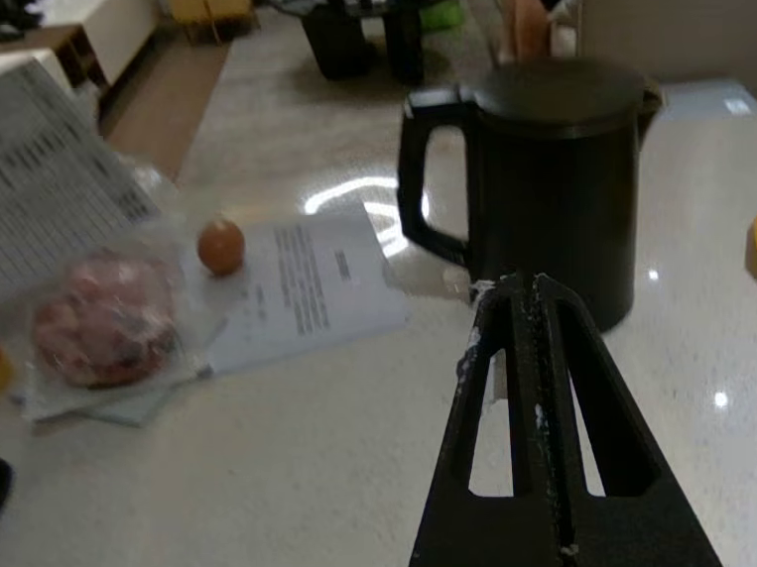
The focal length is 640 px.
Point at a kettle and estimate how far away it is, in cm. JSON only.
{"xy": [554, 175], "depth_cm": 41.8}
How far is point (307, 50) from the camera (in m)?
3.408
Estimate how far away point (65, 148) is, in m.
0.587
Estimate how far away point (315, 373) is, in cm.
50.5
